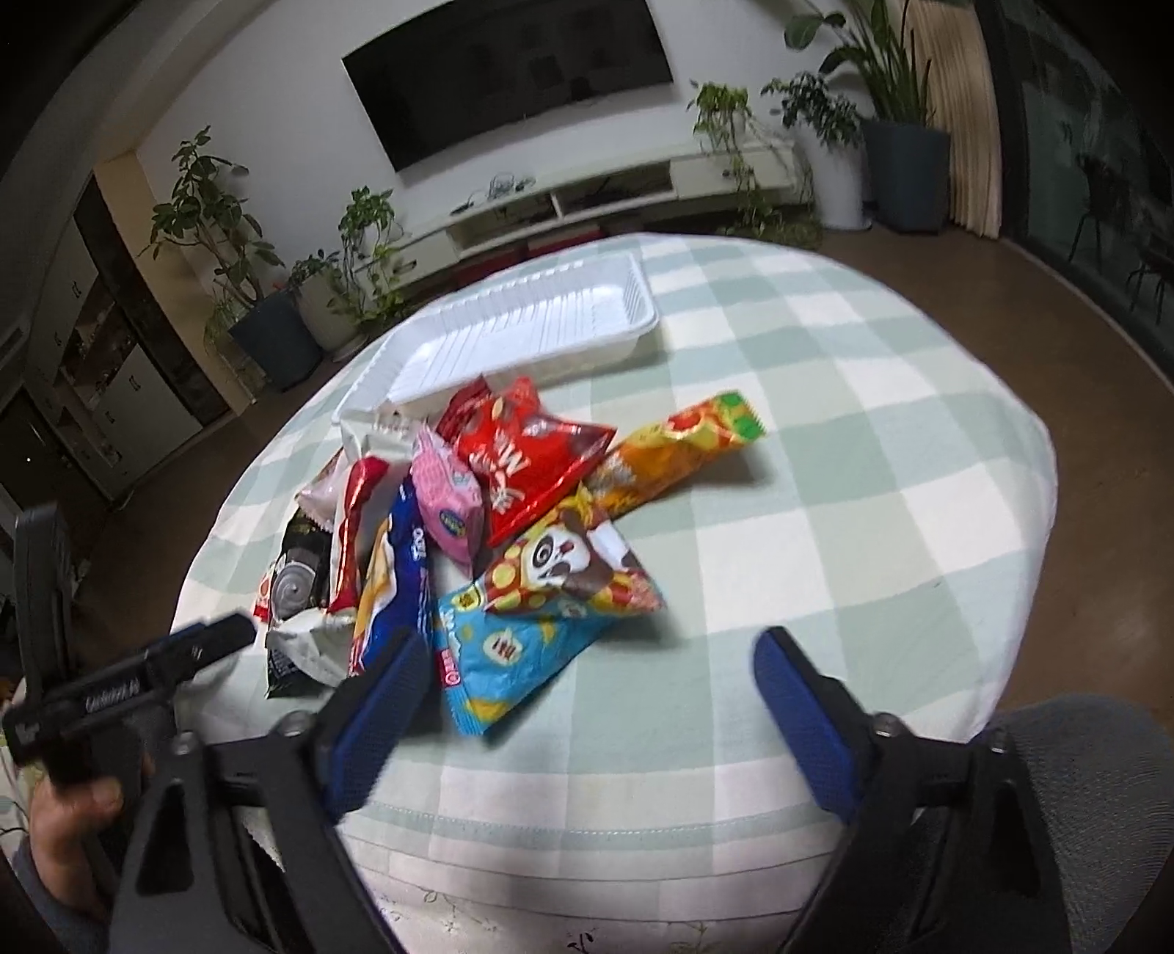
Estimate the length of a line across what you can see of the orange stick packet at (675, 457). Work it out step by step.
True span ~ 3.2 cm
Edges: (655, 422), (687, 478)
Span in the image = sqrt((687 - 655)**2 + (478 - 422)**2) = 64 px
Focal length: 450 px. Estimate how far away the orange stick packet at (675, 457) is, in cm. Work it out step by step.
Distance from the camera = focal length * true span / span in the image = 450 * 3.2 / 64 = 22.5 cm
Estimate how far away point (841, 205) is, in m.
1.363
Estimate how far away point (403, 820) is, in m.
0.142
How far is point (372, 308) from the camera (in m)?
1.858
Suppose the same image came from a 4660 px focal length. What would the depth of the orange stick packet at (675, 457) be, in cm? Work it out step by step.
Distance from the camera = focal length * true span / span in the image = 4660 * 3.2 / 64 = 233.0 cm
